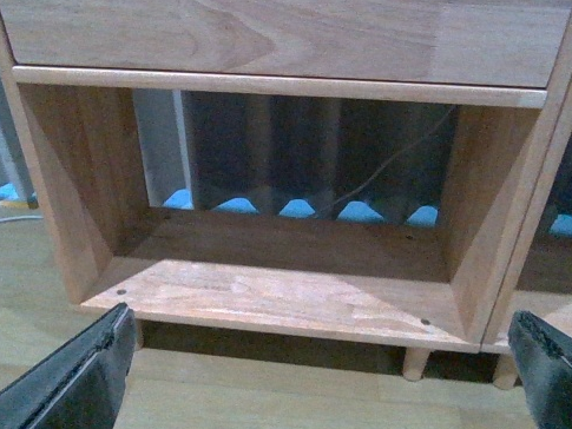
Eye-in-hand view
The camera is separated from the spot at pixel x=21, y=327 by 80 centimetres.
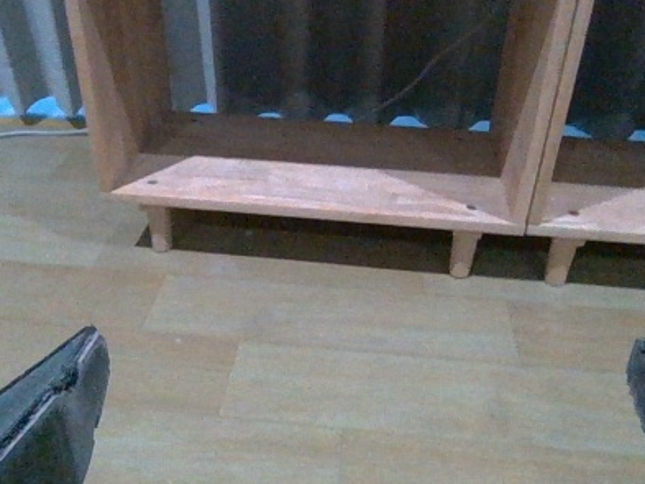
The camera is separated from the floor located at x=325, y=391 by 79 centimetres.
